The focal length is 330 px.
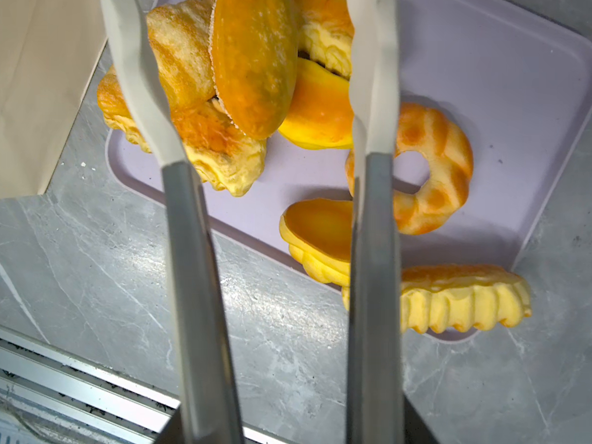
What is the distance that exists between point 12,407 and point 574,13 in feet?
2.10

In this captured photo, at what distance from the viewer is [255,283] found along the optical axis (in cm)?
32.4

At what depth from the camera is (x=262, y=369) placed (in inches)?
13.20

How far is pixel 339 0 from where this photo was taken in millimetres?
246

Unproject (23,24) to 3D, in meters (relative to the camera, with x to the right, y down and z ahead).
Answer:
(-0.199, -0.136, 0.232)

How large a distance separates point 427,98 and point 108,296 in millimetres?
354

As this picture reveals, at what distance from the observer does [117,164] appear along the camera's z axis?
1.023ft

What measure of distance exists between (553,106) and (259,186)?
0.869ft

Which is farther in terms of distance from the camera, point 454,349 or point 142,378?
point 142,378

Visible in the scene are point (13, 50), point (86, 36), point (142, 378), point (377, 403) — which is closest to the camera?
point (377, 403)

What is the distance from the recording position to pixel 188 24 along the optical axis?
22.8 centimetres

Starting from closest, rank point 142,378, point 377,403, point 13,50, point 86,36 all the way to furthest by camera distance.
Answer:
point 377,403 < point 13,50 < point 86,36 < point 142,378

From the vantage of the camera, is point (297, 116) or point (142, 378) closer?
point (297, 116)

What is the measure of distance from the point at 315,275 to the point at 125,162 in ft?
0.69

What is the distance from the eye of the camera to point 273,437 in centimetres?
34.2

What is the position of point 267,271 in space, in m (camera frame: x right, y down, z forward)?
(-0.026, 0.044, 0.322)

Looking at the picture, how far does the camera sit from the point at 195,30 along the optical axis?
0.757ft

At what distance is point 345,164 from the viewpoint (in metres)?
0.29

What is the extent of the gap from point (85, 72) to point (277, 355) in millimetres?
315

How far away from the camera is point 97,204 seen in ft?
1.07

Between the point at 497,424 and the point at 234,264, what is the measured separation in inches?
11.19

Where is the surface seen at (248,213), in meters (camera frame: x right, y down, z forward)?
(-0.044, -0.008, 0.313)

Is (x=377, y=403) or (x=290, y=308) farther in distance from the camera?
(x=290, y=308)
